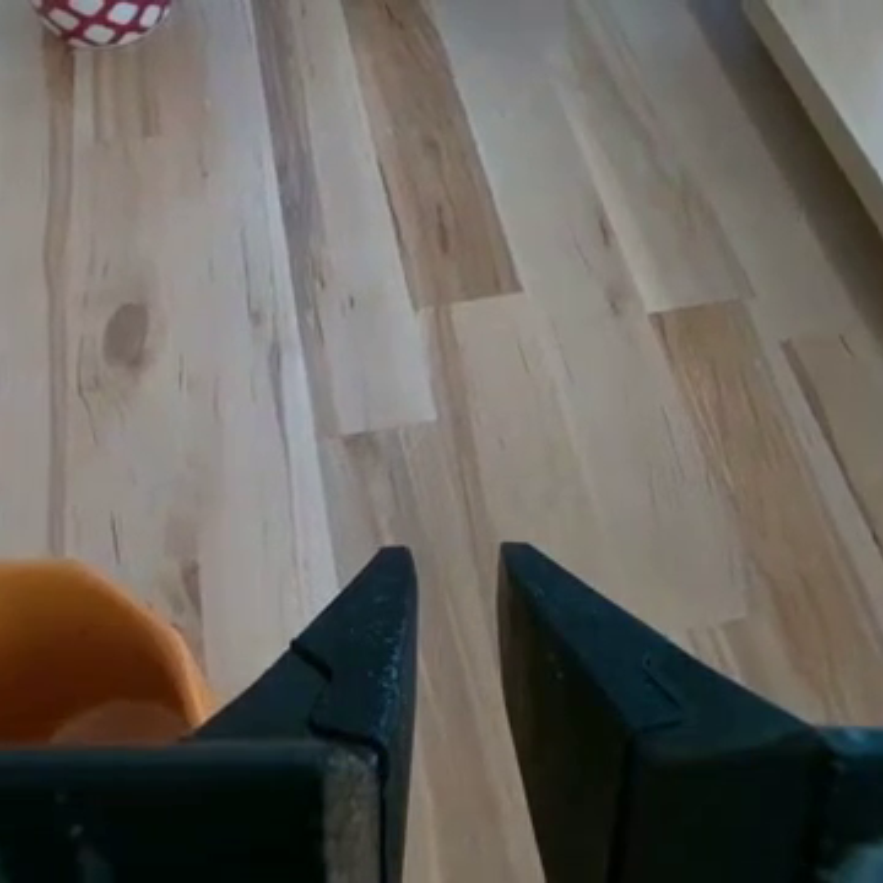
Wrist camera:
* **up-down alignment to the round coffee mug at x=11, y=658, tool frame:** Down by 6.1 cm.
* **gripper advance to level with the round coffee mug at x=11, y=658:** 6.6 cm.
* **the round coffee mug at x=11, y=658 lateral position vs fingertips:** Left by 10.1 cm.
